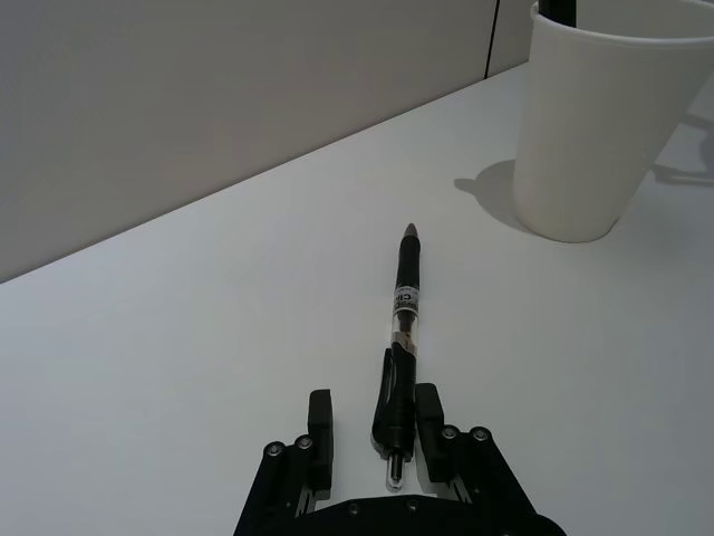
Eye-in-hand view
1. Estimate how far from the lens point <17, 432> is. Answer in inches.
6.5 inches
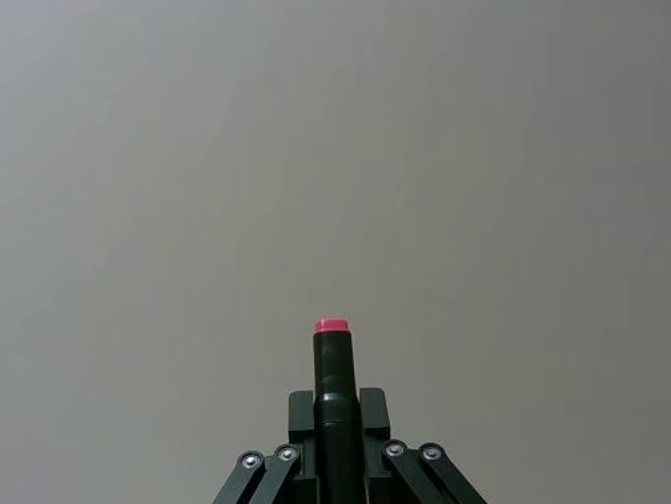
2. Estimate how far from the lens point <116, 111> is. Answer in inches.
12.0 inches
